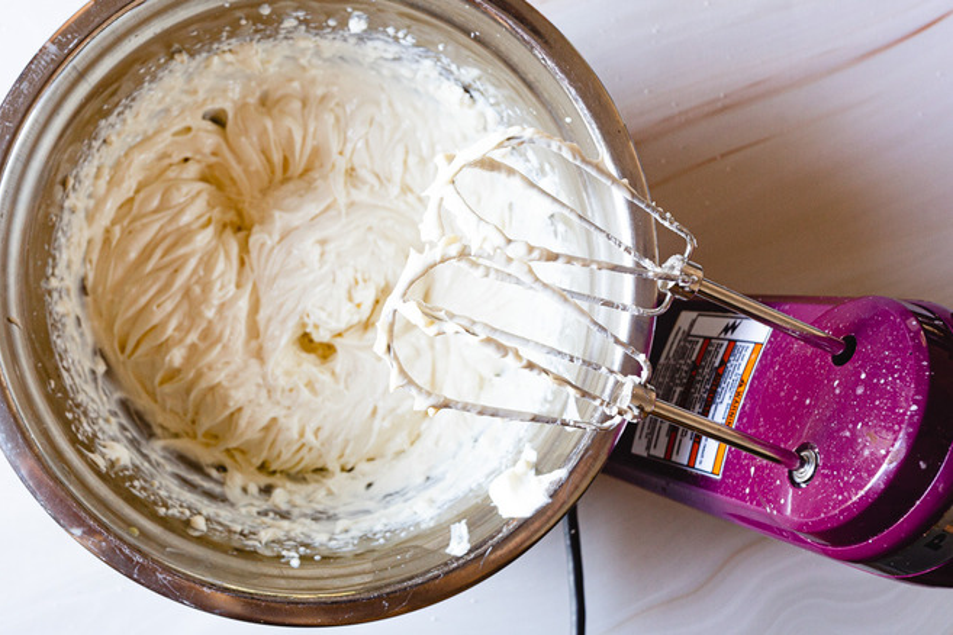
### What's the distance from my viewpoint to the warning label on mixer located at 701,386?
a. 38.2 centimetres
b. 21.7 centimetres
a

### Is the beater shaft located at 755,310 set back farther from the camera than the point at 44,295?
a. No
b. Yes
a

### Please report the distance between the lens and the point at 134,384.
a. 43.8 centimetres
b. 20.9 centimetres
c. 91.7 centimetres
a

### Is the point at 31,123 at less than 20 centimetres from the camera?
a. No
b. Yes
a

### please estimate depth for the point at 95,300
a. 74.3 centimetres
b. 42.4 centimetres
b

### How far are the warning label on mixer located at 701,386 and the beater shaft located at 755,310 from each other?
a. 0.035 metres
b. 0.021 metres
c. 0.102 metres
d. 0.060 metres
d

